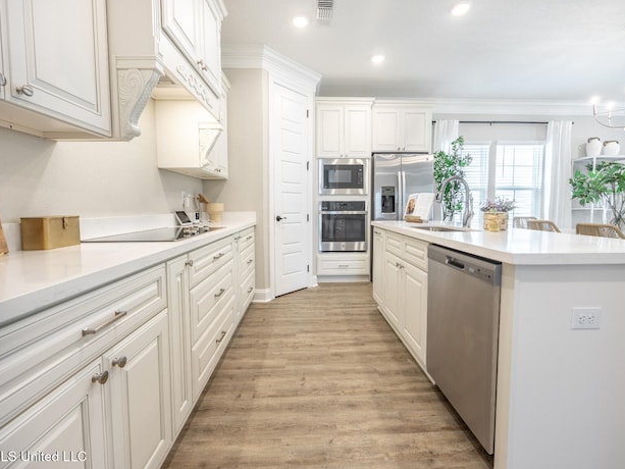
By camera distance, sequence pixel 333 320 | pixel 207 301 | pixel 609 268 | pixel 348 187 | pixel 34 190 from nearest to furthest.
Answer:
pixel 609 268 → pixel 34 190 → pixel 207 301 → pixel 333 320 → pixel 348 187

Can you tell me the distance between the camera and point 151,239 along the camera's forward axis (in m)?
1.56

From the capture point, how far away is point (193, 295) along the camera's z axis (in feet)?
4.65

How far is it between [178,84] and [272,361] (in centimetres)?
184

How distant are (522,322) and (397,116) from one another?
4.05m

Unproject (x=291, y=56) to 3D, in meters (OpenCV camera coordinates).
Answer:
(-0.25, -2.10, 3.50)

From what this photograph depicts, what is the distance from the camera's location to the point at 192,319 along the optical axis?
1.40m

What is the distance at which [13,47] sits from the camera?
0.88 metres

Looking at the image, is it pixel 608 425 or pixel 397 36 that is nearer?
pixel 608 425

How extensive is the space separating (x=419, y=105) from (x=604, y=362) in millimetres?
4215

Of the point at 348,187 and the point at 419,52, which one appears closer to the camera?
the point at 419,52

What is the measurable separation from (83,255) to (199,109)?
5.64 ft

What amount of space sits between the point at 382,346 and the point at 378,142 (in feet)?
10.3

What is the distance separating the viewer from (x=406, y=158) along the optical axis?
4.32m

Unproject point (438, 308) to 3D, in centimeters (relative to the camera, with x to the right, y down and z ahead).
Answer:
(67, 39, 157)

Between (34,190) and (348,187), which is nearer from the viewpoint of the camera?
(34,190)

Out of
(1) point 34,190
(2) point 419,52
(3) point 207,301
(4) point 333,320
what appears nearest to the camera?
(1) point 34,190

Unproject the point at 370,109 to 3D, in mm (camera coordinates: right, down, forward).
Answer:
(853, -1834, 4350)

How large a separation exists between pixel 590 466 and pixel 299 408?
3.97 feet

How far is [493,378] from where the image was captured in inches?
44.8

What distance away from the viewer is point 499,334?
44.0 inches

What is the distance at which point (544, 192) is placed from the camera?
5181 millimetres

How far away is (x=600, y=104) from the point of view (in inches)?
201
